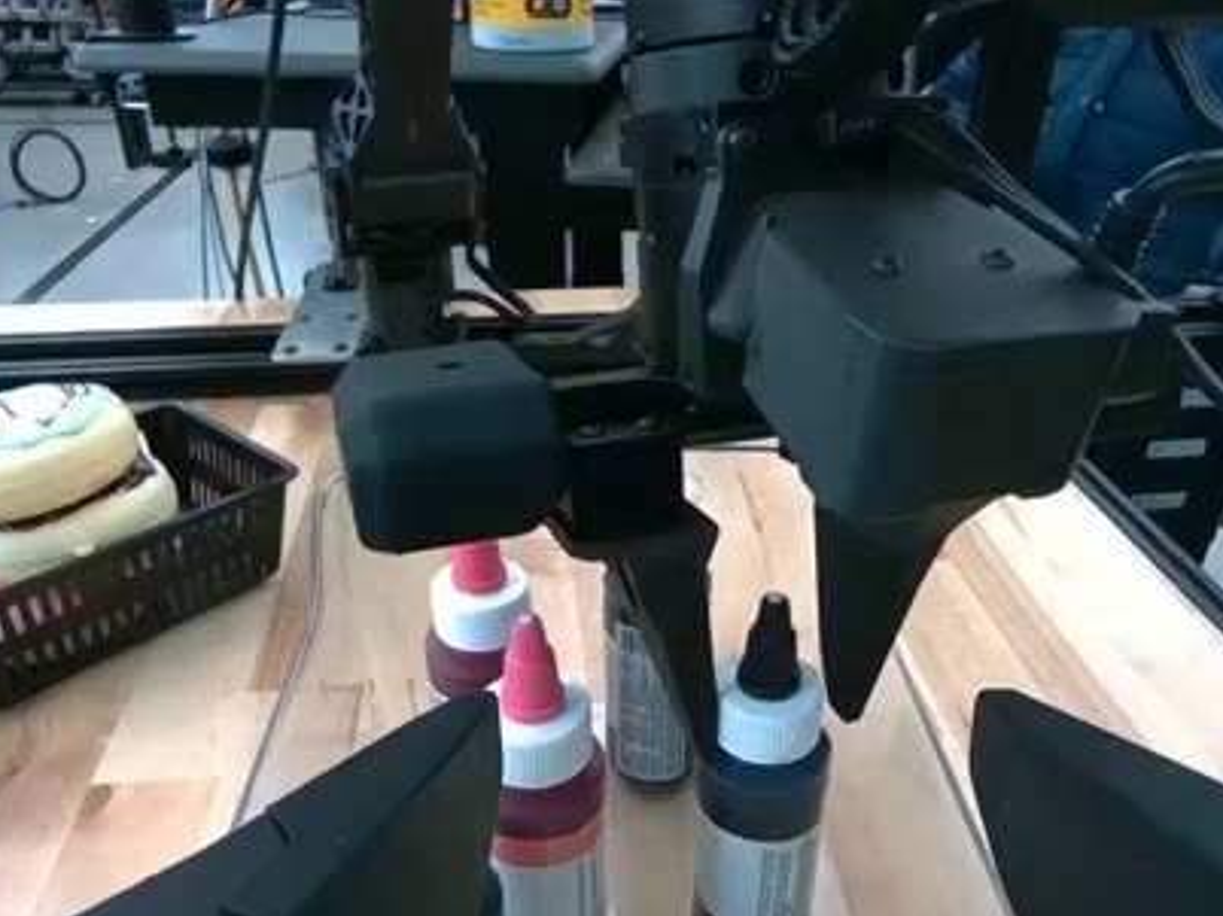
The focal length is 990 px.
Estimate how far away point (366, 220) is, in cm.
54.7
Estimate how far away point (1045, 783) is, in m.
0.09
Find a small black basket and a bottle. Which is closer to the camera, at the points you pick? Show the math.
Small black basket: pixel (7, 646), depth ~ 35.6 cm
Bottle: pixel (762, 771), depth ~ 24.0 cm
Compare the depths: 24.0 < 35.6
Closer: bottle
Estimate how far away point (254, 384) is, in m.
0.60
